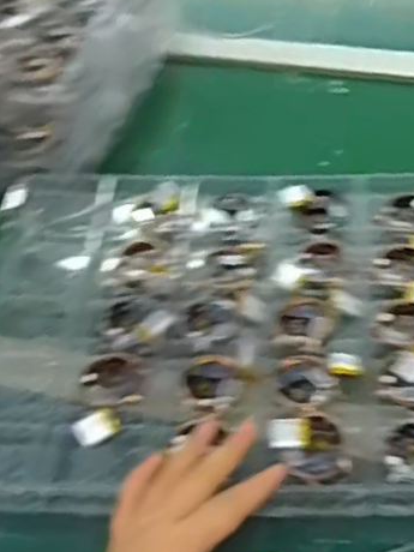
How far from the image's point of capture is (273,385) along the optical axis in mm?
499

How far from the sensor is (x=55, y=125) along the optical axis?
666 mm

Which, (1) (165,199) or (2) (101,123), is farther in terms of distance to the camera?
(2) (101,123)

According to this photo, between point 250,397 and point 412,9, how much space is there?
56.9 centimetres

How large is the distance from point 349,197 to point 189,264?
5.73 inches

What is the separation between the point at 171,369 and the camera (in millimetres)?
528

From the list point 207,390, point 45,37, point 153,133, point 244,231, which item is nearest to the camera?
point 207,390

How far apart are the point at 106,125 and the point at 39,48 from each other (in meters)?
0.08

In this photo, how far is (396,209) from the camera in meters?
0.60

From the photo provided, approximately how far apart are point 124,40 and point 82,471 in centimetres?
40.9

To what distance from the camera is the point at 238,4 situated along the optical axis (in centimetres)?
85.3

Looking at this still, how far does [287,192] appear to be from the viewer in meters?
0.62

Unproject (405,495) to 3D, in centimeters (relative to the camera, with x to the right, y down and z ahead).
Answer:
(12.0, 13.3, 43.1)

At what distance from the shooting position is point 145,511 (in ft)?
1.38

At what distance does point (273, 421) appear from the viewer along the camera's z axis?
465mm

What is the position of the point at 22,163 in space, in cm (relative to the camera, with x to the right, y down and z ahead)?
(-16.8, -10.0, 71.0)

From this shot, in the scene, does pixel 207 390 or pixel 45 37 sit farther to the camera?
pixel 45 37

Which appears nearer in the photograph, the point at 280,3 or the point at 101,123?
the point at 101,123

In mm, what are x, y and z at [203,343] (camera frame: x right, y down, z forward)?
(-2, 50, 536)

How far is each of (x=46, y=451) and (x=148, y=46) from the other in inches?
17.20

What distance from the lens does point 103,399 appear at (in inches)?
20.15

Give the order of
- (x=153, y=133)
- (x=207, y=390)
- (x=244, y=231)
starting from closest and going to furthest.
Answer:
1. (x=207, y=390)
2. (x=244, y=231)
3. (x=153, y=133)

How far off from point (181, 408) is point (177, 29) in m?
0.47
